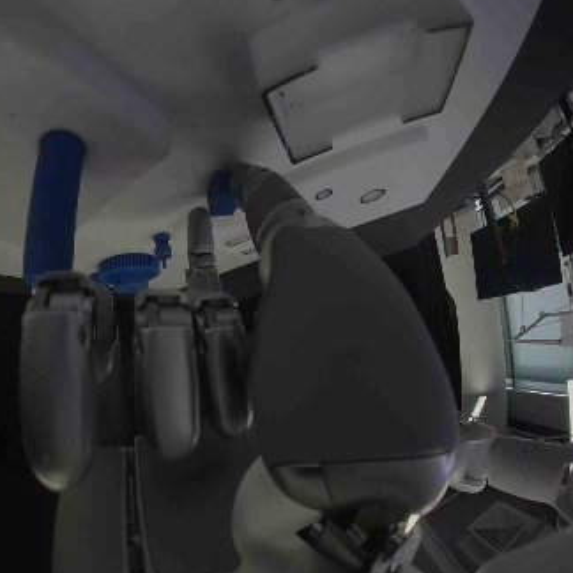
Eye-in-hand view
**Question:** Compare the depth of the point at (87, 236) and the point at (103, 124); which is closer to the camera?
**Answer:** point at (103, 124)

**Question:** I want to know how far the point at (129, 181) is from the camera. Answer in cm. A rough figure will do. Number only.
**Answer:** 8

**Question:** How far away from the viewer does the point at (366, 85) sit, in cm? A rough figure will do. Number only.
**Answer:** 7

